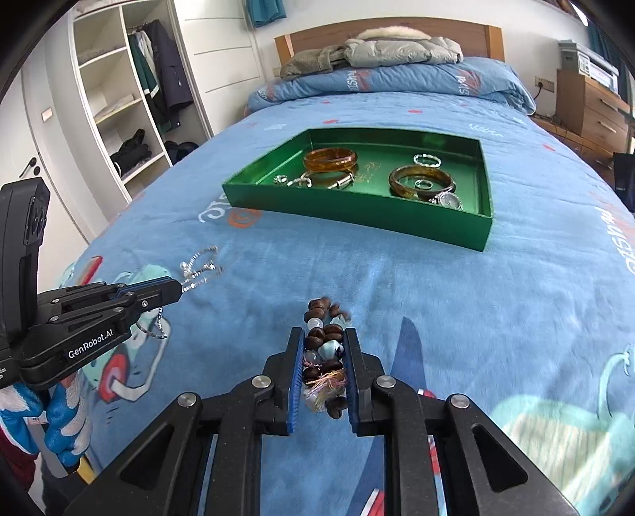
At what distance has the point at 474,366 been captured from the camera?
116 mm

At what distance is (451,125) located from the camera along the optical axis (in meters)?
0.434

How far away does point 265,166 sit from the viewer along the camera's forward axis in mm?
331

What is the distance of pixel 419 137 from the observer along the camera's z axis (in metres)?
0.311

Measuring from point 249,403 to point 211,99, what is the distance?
1.680m

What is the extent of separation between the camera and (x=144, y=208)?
437 millimetres

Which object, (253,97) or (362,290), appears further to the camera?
(253,97)

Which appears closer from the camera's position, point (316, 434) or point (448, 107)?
point (316, 434)

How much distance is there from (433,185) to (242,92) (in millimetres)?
1760

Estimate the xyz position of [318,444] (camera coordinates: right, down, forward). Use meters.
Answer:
(-0.003, 0.095, 0.109)

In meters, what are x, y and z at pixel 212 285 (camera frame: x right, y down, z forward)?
(-0.103, 0.013, 0.210)

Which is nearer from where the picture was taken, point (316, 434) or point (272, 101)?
point (316, 434)

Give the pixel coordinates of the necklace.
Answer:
(201, 264)

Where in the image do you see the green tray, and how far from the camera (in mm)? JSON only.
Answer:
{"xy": [357, 214], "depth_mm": 213}

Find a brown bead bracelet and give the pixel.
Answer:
(324, 349)

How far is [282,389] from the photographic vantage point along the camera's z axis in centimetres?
7.2

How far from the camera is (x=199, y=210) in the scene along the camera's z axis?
31.9 centimetres

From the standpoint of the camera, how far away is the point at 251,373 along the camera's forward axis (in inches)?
5.77

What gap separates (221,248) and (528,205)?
0.349 m

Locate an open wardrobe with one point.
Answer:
(119, 99)

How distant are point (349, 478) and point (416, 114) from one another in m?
0.696
